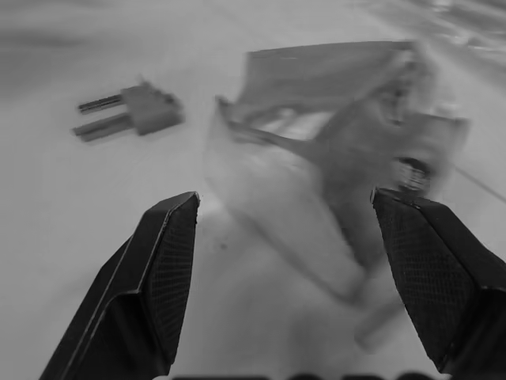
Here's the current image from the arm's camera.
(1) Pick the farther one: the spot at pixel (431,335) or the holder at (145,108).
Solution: the holder at (145,108)
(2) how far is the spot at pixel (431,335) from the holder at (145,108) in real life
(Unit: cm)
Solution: 20.2 centimeters
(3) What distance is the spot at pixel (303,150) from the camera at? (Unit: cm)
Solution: 10.5 centimeters
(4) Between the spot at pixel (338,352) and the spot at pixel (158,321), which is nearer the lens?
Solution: the spot at pixel (158,321)
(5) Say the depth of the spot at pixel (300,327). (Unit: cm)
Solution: 13.4 centimeters
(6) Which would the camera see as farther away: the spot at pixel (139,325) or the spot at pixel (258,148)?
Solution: the spot at pixel (258,148)
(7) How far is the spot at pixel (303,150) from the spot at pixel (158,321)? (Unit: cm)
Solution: 6.8 centimeters
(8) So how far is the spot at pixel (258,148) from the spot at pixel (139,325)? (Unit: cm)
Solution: 7.1 centimeters
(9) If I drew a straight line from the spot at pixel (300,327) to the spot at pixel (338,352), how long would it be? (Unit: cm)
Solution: 1.8 centimeters
